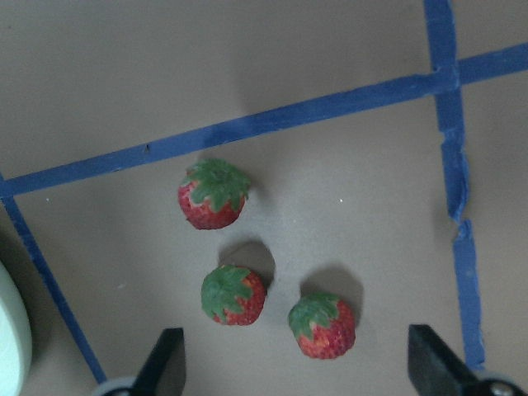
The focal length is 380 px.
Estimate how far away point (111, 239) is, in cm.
21.6
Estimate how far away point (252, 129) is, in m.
0.176
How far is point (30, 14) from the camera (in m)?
0.177
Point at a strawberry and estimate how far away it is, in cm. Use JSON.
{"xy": [213, 189], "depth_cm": 17.1}
